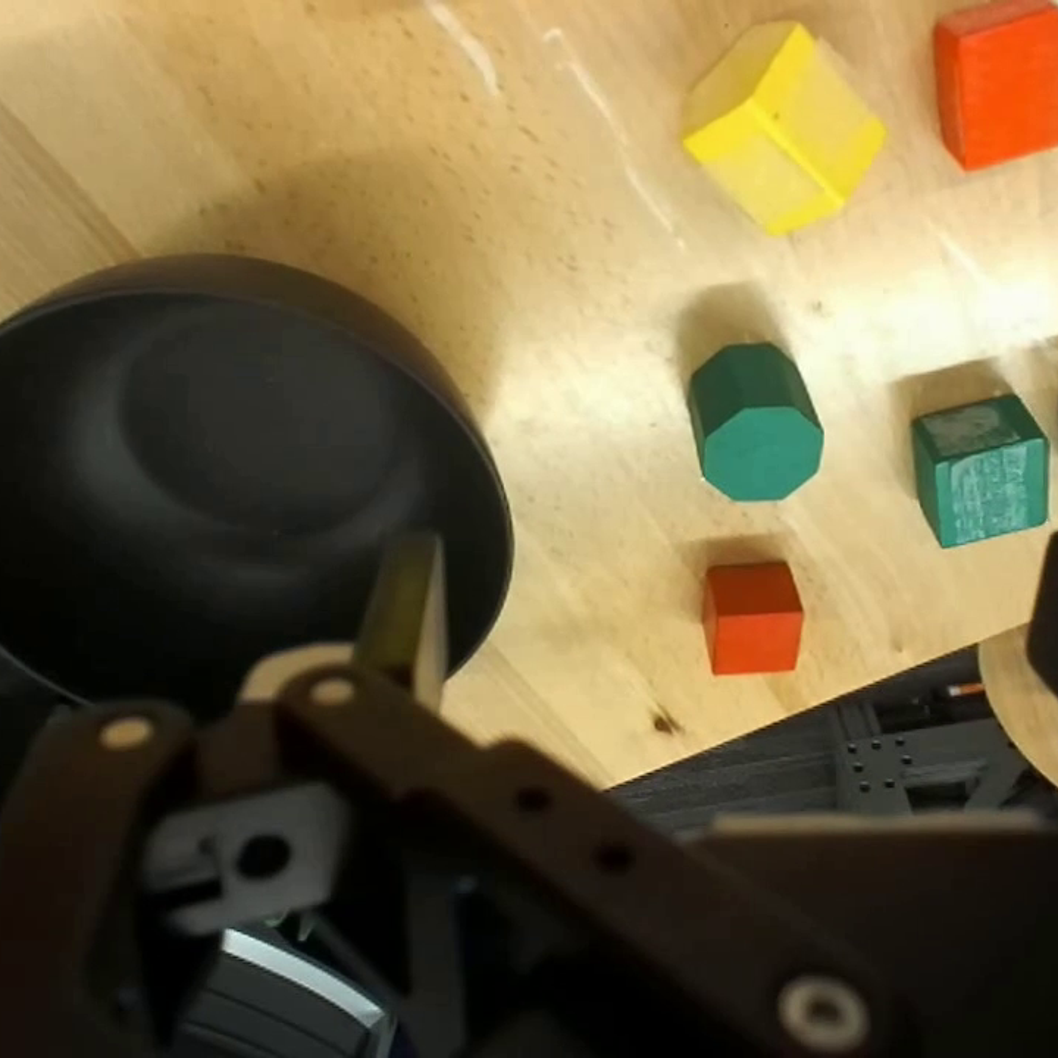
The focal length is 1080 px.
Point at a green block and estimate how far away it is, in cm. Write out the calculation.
Position in the image: (980, 445)
Endpoints: (917, 486), (1047, 455)
Size in the image = √((1047 - 917)² + (486 - 455)²) = 134 px
Actual size ≈ 4.5 cm
Depth = focal length · actual size / size in the image = 1080 · 4.5 / 134 = 36.3 cm
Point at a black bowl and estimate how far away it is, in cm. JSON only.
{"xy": [196, 428], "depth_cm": 36.0}
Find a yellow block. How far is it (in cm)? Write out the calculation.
Position in the image: (791, 108)
Endpoints: (720, 62), (851, 193)
Size in the image = √((851 - 720)² + (193 - 62)²) = 185 px
Actual size ≈ 5.2 cm
Depth = focal length · actual size / size in the image = 1080 · 5.2 / 185 = 30.4 cm
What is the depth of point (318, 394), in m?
0.354
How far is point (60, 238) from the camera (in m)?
0.326
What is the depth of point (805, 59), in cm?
29.9
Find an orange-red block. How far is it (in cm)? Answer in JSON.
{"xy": [973, 49], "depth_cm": 30.4}
